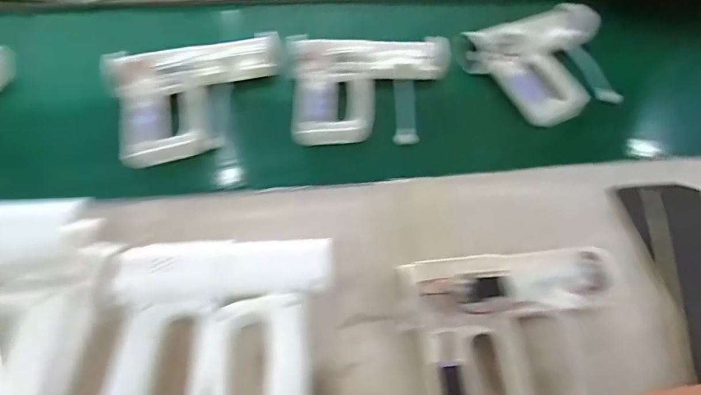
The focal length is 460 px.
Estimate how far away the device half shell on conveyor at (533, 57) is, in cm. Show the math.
Endpoints: (462, 65), (601, 23)
Physical size ≈ 21.5 cm
Size in the image = √((601 − 462)² + (65 − 23)²) = 145 px
Distance = focal length × physical size ÷ size in the image = 460 × 21.5 ÷ 145 = 68.2 cm
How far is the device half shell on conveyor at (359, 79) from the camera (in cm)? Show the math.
Endpoints: (288, 56), (450, 56)
Physical size ≈ 22.0 cm
Size in the image = 450 − 288 = 162 px
Distance = focal length × physical size ÷ size in the image = 460 × 22.0 ÷ 162 = 62.5 cm
